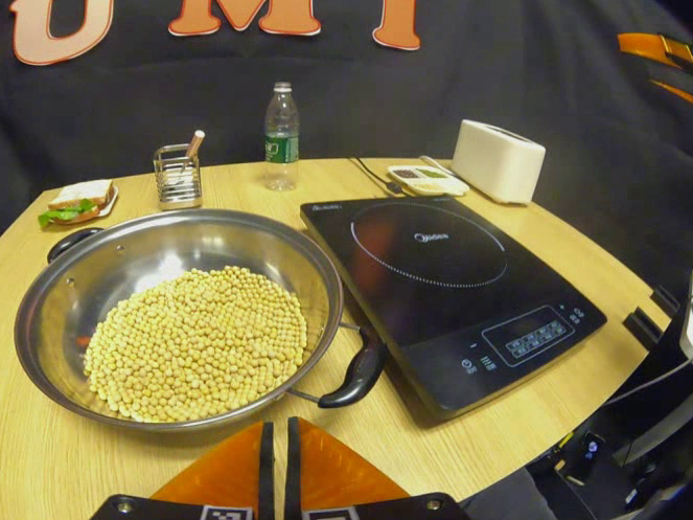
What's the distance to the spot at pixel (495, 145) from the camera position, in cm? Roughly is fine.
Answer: 63cm
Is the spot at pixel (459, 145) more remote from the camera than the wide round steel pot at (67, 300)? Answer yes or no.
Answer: yes
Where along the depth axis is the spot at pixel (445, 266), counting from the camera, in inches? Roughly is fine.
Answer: 14in
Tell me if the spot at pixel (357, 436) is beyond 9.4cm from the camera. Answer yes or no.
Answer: yes
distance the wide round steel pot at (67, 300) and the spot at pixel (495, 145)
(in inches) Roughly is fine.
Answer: 31in
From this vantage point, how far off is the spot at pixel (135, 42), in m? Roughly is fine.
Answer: 0.50m
